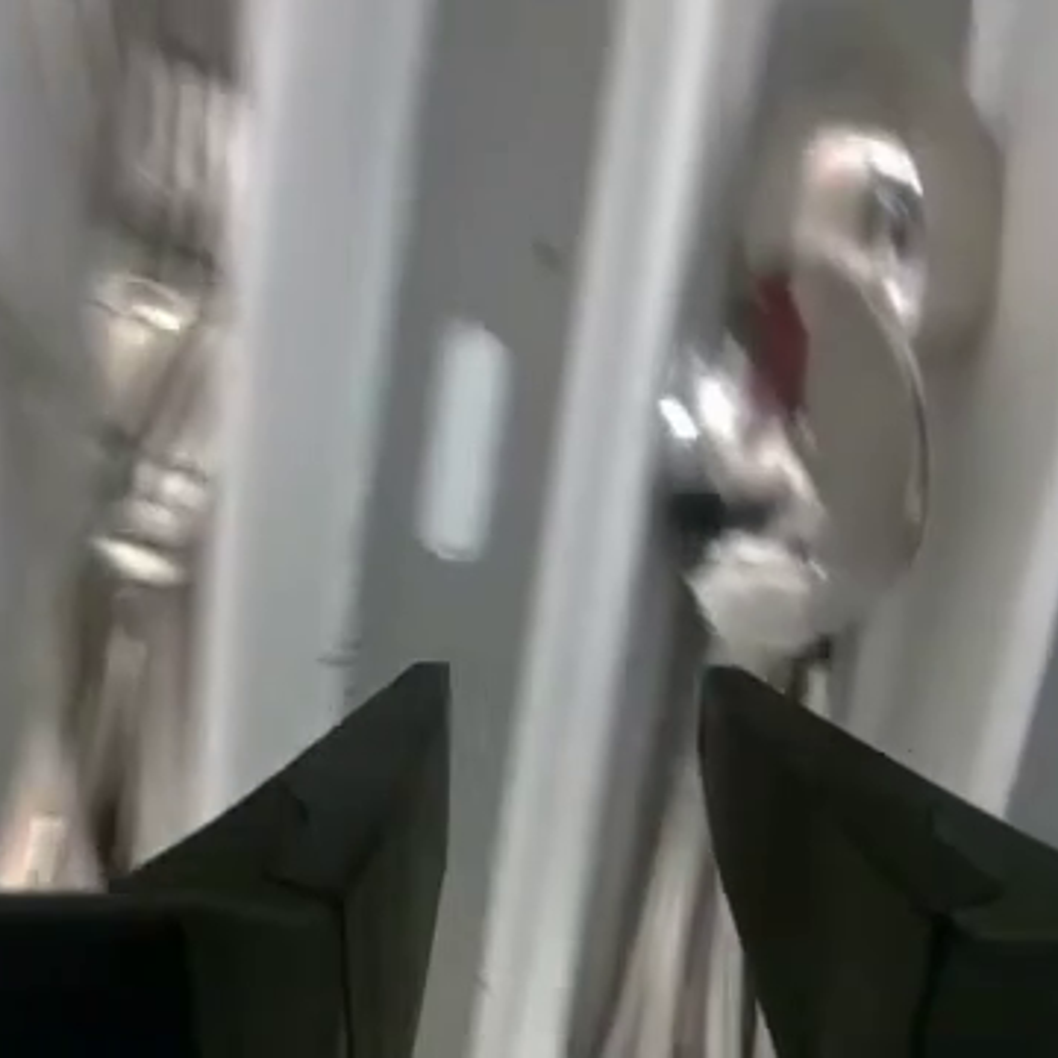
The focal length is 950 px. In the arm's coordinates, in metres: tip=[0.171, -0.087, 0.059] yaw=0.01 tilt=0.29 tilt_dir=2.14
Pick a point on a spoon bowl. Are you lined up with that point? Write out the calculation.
Spoon bowl: at (844, 386)
Going straight down, the gripper lands at: (595, 624)
Gap right in the picture ~ 0.034 m
Gap up in the picture ~ 0.036 m
Picture right, in the arm's axes = (cos(yaw), sin(yaw)) = (cos(0.01), sin(0.01)) = (1.000, 0.010)
Picture up, in the arm's axes = (-sin(yaw), cos(yaw)) = (-0.010, 1.000)
Move = gap right * picture right + gap up * picture up = 0.034 * (1.000, 0.010) + 0.036 * (-0.010, 1.000) = (0.034, 0.036) m
New position = tip + move = (0.171, -0.087) + (0.034, 0.036) = (0.205, -0.051) m
Length of the move = sqrt(0.034**2 + 0.036**2) = 0.050 m
Lined up (within 0.02 m)? 0.050 >= 0.02, so no
